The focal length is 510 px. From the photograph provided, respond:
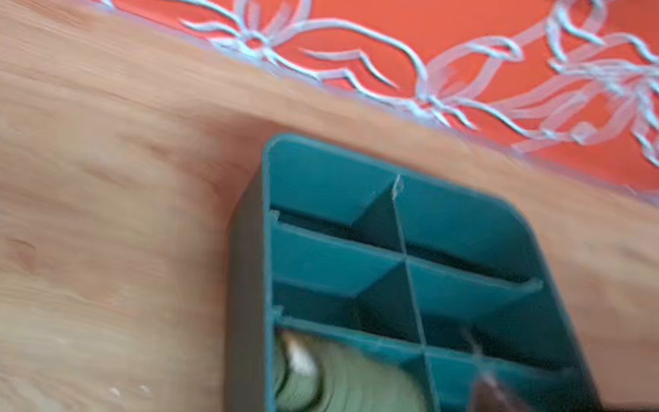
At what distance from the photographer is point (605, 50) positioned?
2.051 ft

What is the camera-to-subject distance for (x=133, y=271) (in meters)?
0.345

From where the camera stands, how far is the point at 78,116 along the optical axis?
371 mm

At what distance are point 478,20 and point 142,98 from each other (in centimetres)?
35.9

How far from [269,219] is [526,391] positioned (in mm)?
212

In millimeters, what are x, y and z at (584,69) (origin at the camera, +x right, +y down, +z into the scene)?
(276, -151, 644)

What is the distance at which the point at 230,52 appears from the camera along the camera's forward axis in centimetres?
51.1

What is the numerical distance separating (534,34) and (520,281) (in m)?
0.270

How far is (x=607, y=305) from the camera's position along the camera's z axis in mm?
636

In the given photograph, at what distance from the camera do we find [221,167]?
1.413 ft

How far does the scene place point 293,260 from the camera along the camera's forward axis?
392mm

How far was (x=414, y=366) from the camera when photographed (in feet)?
1.225

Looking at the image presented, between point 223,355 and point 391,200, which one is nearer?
point 223,355

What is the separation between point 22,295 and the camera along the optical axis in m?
0.295

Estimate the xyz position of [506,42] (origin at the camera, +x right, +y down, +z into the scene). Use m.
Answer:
(0.183, -0.170, 0.593)

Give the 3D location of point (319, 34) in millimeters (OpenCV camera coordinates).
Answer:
(-13, -173, 543)

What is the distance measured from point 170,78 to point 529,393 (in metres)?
0.357

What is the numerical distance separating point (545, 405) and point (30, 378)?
340mm
